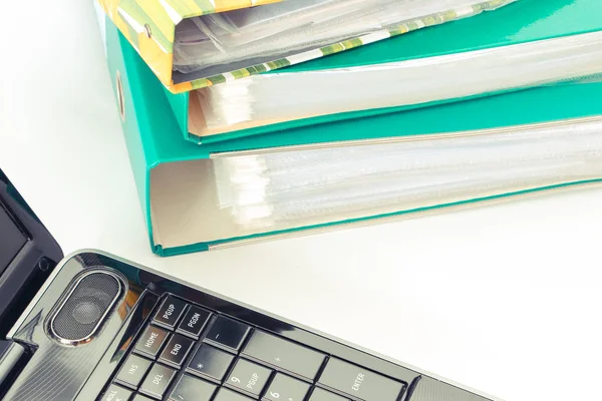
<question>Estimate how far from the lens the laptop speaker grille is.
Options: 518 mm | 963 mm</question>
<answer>518 mm</answer>
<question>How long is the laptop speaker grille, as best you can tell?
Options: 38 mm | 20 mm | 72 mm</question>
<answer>38 mm</answer>
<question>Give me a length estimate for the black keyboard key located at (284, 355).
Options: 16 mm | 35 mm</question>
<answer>35 mm</answer>
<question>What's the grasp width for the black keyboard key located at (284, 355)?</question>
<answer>13 mm</answer>
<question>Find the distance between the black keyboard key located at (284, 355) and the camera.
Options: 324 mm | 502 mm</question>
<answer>502 mm</answer>
